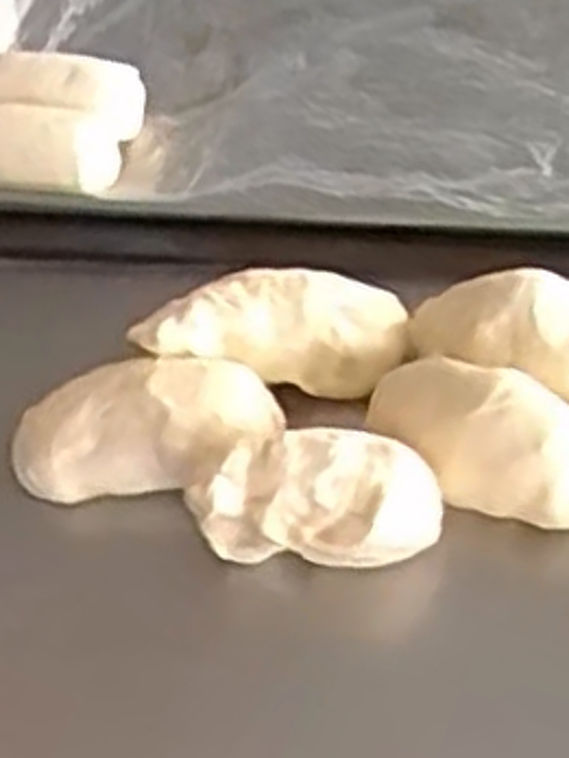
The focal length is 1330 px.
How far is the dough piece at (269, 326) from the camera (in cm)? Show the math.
Opposite edges: (170, 302), (403, 360)
Physical size ≈ 11.8 cm
Size in the image = √((403 − 170)² + (360 − 302)²) = 240 px
Depth = focal length × physical size ÷ size in the image = 1330 × 11.8 ÷ 240 = 65.4 cm
